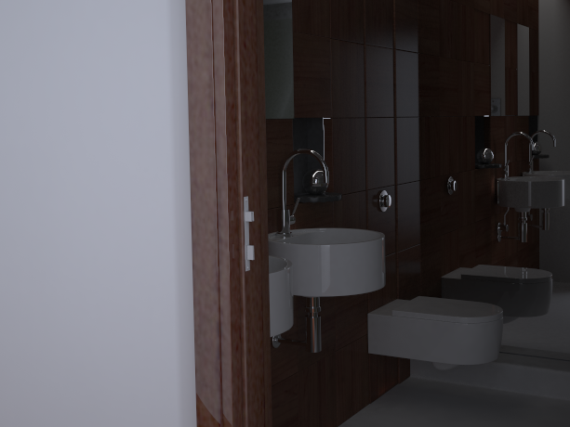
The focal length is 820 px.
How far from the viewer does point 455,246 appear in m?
4.07

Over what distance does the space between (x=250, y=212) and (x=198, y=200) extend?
0.10 metres

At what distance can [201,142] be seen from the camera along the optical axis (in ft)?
4.87

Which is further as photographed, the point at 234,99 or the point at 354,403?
the point at 354,403

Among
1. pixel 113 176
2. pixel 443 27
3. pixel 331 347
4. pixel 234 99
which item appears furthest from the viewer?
pixel 443 27

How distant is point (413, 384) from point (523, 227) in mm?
909

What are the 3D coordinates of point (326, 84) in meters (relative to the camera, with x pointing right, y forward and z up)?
(0.17, 3.25, 0.51)

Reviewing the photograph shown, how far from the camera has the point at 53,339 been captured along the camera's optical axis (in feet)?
5.92

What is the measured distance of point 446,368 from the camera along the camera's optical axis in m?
3.63

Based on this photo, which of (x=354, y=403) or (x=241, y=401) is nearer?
(x=241, y=401)

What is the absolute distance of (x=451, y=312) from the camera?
11.6 ft

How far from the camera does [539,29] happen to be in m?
3.75

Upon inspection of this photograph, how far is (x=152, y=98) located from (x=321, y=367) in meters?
1.93

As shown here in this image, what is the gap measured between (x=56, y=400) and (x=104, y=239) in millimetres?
395

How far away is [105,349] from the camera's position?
1.73 metres

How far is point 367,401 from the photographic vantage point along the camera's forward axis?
3691 millimetres

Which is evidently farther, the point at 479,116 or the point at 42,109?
the point at 479,116

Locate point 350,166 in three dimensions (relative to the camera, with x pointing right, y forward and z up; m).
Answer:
(0.27, 3.45, 0.20)

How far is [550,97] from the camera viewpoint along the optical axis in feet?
12.3

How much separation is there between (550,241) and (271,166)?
5.25 ft

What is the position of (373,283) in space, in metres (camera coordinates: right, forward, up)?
(0.29, 2.70, -0.23)

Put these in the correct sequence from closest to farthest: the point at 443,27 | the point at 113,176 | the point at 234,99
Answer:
the point at 234,99
the point at 113,176
the point at 443,27

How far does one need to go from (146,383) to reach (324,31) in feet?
6.31
